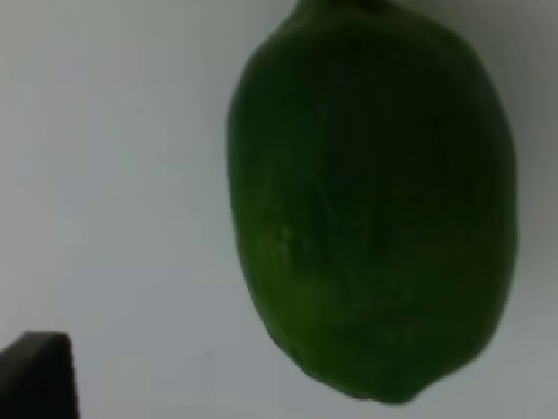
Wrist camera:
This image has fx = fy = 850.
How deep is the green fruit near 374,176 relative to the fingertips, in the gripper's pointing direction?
5.1 cm.
